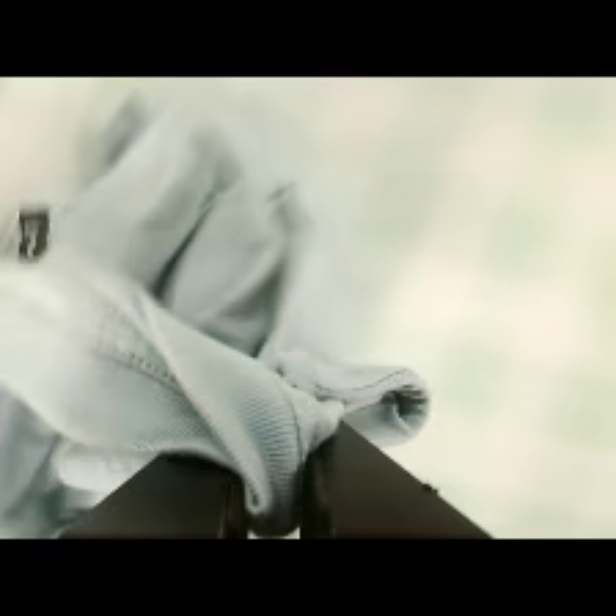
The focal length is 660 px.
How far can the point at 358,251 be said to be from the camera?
37.1 centimetres

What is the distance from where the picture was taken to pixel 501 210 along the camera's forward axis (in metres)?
0.376

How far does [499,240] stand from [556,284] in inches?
1.79

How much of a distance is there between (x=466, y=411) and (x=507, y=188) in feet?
0.432

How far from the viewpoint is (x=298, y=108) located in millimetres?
362

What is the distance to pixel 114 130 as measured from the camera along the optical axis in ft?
1.139

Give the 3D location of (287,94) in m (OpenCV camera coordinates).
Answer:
(0.000, -0.123, 0.362)

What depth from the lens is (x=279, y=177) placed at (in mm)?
360

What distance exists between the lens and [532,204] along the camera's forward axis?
37.9 cm

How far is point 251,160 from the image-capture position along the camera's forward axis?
349mm

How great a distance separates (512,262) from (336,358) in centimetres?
11.8

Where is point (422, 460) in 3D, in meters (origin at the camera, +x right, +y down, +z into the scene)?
(0.080, 0.084, 0.392)

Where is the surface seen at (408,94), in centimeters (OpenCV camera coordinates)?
(6.8, -12.6, 37.0)

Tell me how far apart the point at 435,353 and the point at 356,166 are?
0.383 feet

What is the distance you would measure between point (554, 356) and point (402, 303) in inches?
3.96

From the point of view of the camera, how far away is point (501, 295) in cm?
38.5

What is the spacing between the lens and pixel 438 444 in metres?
0.393

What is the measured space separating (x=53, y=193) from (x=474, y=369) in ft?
0.839
